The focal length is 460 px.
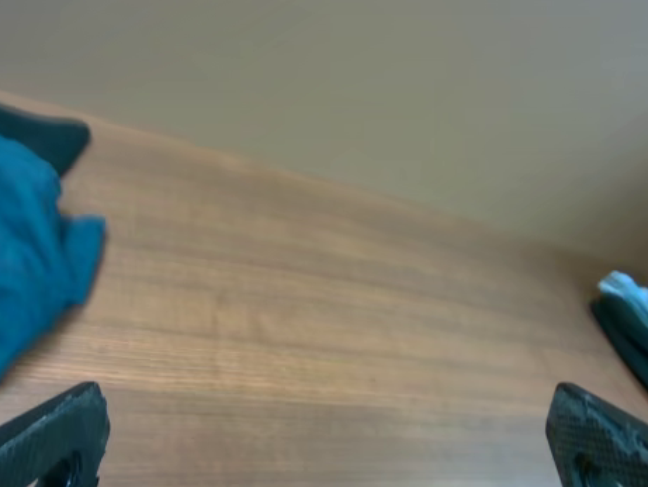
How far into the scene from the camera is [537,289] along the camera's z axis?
663 millimetres

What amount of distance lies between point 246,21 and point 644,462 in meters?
0.547

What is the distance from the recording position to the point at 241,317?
0.378 meters

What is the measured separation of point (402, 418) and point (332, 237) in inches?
9.54

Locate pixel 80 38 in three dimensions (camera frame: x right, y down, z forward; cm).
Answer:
(-26.5, -22.3, 49.7)

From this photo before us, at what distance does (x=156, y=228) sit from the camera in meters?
0.426

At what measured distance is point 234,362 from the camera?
33.7 centimetres

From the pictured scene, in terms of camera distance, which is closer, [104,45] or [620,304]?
[104,45]

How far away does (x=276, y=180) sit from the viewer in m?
0.606

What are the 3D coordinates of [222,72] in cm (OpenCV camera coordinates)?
(-12.1, -20.4, 54.7)

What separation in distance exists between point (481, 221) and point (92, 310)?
633mm

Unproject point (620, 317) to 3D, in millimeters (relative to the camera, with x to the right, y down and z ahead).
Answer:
(424, 106, 640)

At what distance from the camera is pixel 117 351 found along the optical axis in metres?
0.306

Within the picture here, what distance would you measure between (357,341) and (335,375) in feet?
0.167

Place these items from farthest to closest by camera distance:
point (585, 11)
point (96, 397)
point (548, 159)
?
point (548, 159) > point (585, 11) > point (96, 397)

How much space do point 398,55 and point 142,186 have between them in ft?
1.131

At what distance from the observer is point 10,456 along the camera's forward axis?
0.068m

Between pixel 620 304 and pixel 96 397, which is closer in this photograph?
pixel 96 397

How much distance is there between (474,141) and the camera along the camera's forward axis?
670mm

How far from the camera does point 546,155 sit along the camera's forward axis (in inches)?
27.99

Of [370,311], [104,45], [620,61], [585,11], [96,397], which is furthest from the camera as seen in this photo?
[620,61]

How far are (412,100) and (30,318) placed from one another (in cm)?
50.7

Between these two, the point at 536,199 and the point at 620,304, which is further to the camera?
the point at 536,199
